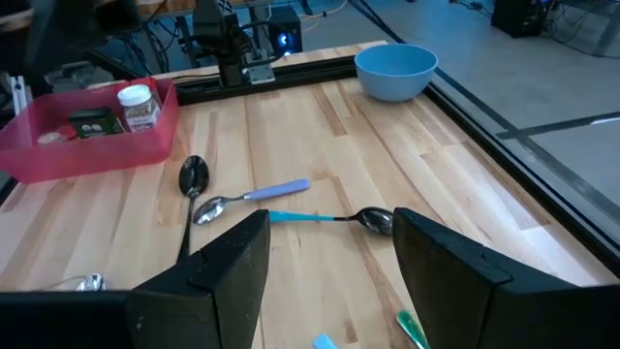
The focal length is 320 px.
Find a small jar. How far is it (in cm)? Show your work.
Position in the image: (137, 98)
Opposite edges: (133, 85), (147, 128)
Size in the image = √((147 - 133)² + (128 - 85)²) = 45 px
Physical size ≈ 6.5 cm
Distance from the camera = focal length · physical size / size in the image = 320 · 6.5 / 45 = 46.2 cm
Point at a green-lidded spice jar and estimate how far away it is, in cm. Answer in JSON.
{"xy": [95, 122], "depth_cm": 48.6}
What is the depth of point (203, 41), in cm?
58.3
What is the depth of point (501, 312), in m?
0.061
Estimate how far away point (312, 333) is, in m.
0.297
